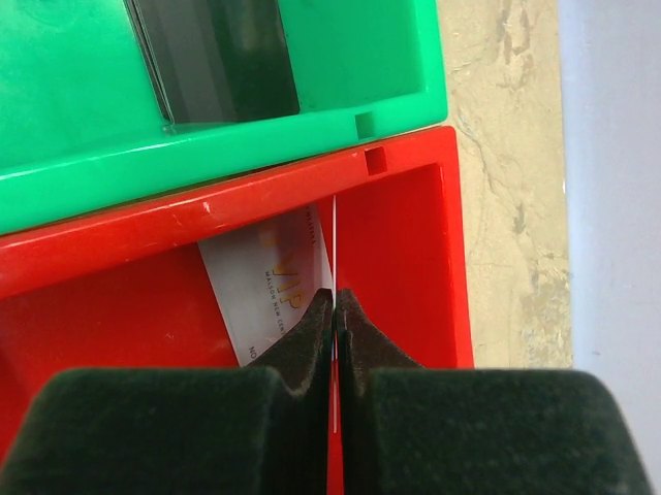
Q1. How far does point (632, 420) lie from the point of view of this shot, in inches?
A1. around 15.4 in

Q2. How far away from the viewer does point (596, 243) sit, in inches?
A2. around 14.1 in

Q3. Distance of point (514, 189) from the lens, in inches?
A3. around 11.4 in

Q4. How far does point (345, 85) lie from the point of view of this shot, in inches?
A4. around 5.7 in

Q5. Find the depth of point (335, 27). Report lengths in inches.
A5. around 5.5 in

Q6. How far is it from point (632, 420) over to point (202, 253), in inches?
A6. around 17.4 in

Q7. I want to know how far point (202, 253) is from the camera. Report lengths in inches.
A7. around 6.4 in

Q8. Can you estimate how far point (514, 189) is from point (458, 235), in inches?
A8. around 7.2 in

